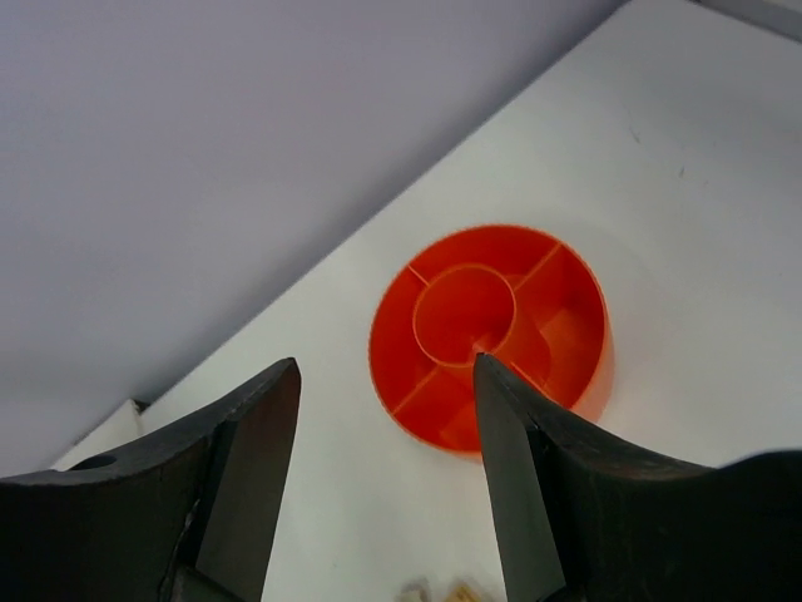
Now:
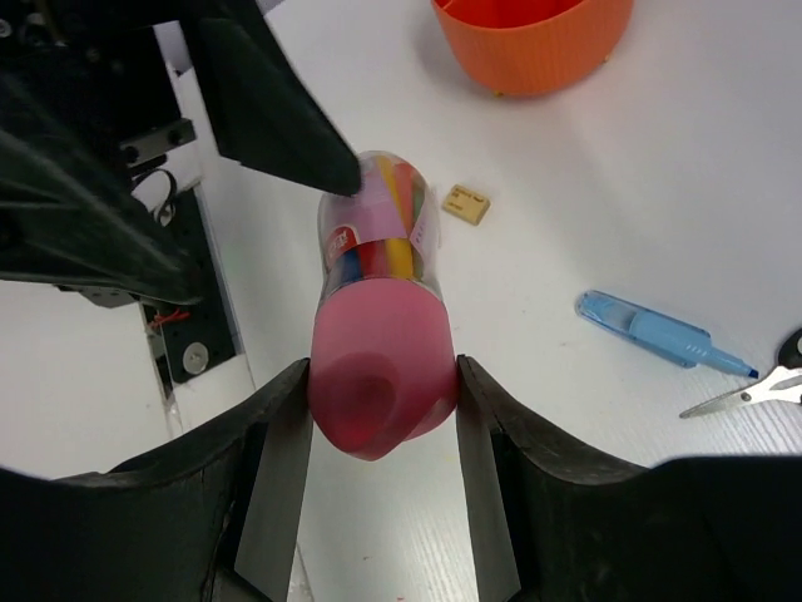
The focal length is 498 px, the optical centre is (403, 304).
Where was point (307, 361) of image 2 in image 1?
on the gripper
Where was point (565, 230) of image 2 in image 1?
out of view
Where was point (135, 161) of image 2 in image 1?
moved
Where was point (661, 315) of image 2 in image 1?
out of view
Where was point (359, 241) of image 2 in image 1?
out of view
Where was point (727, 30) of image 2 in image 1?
[738, 375]
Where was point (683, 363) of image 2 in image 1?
out of view
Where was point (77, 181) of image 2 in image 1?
moved
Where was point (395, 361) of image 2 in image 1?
moved
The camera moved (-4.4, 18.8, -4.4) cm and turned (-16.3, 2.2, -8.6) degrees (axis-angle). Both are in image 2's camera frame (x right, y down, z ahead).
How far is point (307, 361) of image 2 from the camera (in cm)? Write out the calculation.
In image 1: it moves with the camera, so can't triangulate
Depth ≈ 13.9 cm
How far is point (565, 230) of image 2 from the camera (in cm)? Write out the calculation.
In image 1: out of view, so can't triangulate
Depth ≈ 37.5 cm
